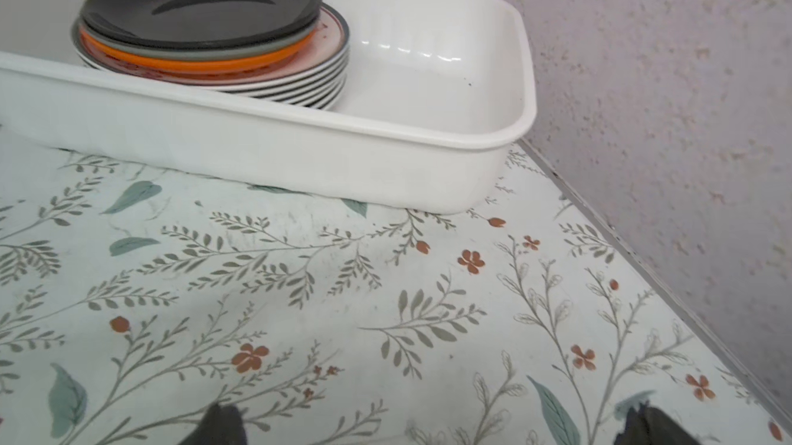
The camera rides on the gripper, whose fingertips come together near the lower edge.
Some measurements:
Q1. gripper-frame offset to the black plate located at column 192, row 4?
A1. That's 181 mm to the left, 80 mm up and 263 mm forward.

